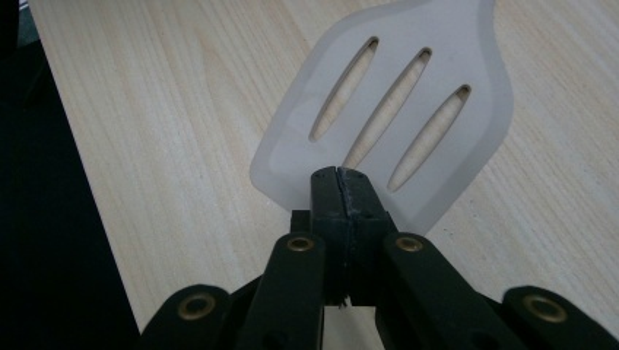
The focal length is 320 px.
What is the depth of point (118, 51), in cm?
14.1
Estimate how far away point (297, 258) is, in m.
0.066
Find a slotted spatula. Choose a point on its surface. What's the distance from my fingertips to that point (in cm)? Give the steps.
Where the fingertips would meet: at (334, 193), depth ≈ 11.2 cm
Slotted spatula: at (422, 153), depth ≈ 11.5 cm
Ahead = object depth − fingertip depth = 11.5 − 11.2 = 0.3 cm
Right of the fingertips ≈ 3.2 cm
Down from the fingertips ≈ -1.4 cm
Distance = √(ahead² + right² + down²) = √(0.3² + 3.2² + (-1.4)²) = 3.5 cm
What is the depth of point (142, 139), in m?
0.129
